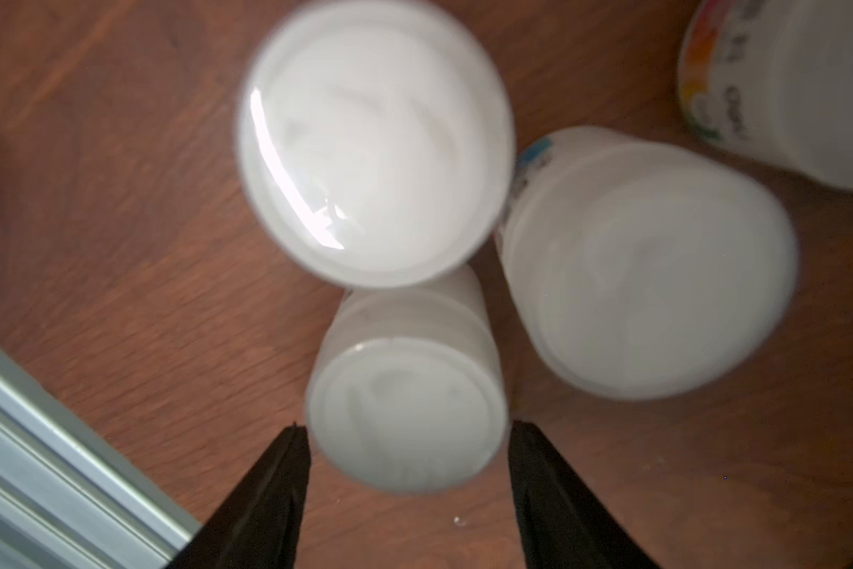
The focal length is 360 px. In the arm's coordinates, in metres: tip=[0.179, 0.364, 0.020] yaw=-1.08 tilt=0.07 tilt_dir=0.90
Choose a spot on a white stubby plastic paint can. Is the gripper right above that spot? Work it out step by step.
White stubby plastic paint can: pixel (647, 245)
Where the gripper would land: (418, 416)
Offset right in the picture ≈ 0.031 m
Offset up in the picture ≈ 0.065 m
Picture right, in the arm's axes = (cos(yaw), sin(yaw)) = (cos(-1.08), sin(-1.08)) = (0.471, -0.882)
Picture up, in the arm's axes = (-sin(yaw), cos(yaw)) = (0.882, 0.471)
Move = offset right × picture right + offset up × picture up = 0.031 × (0.471, -0.882) + 0.065 × (0.882, 0.471) = (0.072, 0.003) m
New position = tip + move = (0.179, 0.364) + (0.072, 0.003) = (0.251, 0.367) m
Length of the move = √(0.072² + 0.003²) = 0.072 m
Lined up (within 0.02 m)? 0.072 ≥ 0.02, so no
